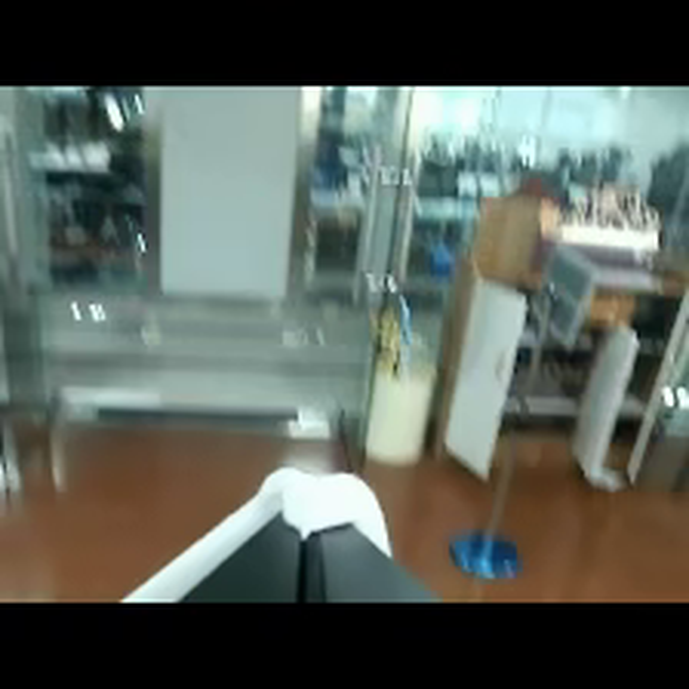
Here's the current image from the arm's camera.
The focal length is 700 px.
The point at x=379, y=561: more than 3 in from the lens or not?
Yes
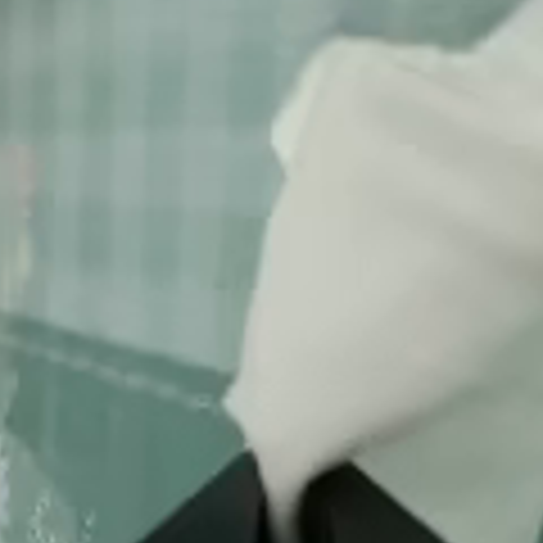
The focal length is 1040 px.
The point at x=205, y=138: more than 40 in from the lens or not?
No
